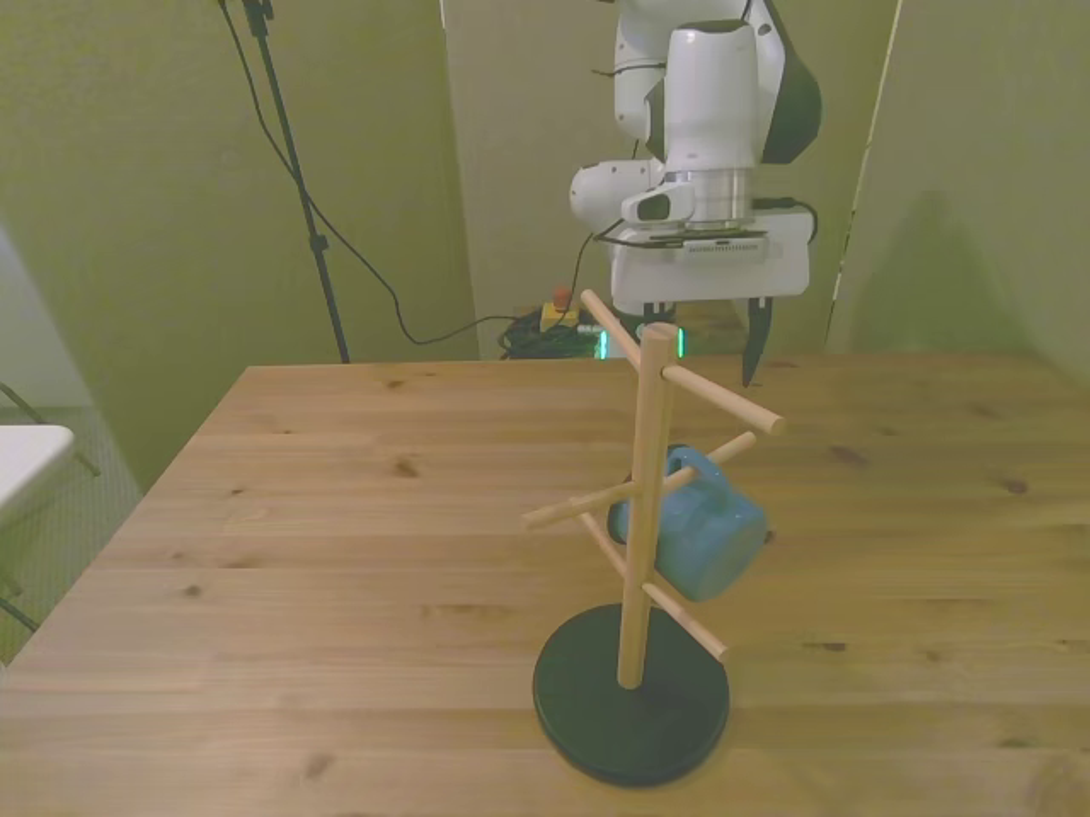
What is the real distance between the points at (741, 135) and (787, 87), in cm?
10.9
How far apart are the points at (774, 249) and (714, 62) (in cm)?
18.1
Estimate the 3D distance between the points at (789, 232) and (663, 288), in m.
0.130
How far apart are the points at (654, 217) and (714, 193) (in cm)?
5.8
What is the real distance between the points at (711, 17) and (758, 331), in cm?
38.1
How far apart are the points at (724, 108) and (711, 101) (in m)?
0.014
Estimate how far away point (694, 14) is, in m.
0.783
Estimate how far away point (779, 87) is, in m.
0.672
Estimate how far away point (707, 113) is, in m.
0.601
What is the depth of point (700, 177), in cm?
62.0
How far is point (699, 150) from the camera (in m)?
0.616
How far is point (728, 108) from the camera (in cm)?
59.9
